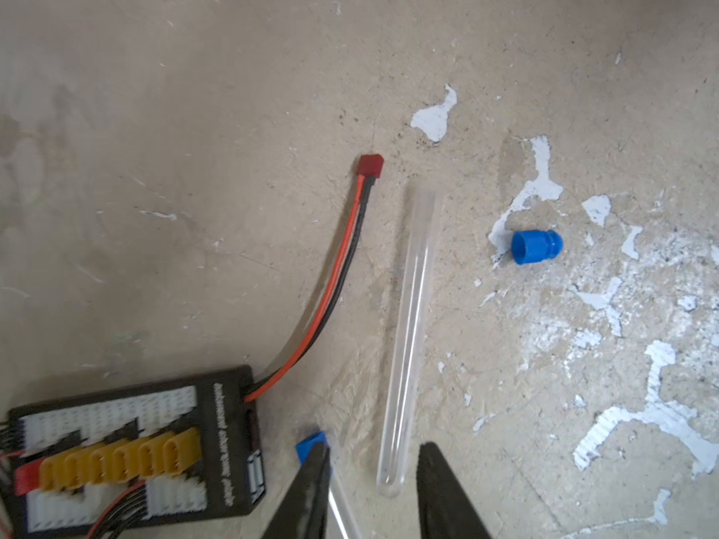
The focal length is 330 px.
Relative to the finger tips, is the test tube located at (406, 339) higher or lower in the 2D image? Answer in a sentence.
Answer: The test tube located at (406, 339) is higher in the 2D image.
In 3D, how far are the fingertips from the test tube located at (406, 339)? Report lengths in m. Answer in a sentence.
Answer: From the fingertips, the distance to the test tube located at (406, 339) comes to 0.085 m.
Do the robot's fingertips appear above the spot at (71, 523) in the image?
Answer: Yes.
